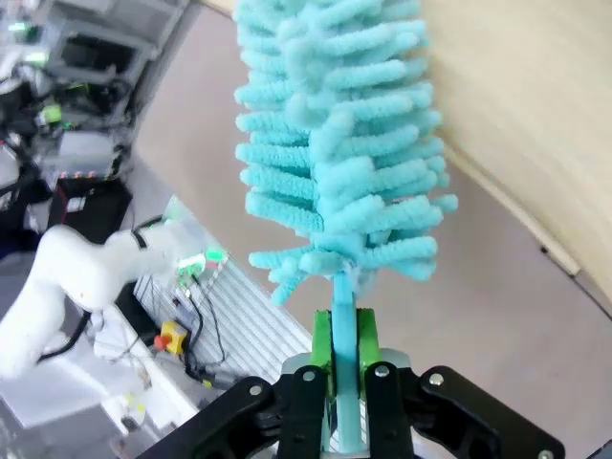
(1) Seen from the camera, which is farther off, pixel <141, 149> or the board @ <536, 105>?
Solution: pixel <141, 149>
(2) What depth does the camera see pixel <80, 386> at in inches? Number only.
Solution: 26.9
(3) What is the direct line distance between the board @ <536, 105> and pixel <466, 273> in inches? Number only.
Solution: 14.2
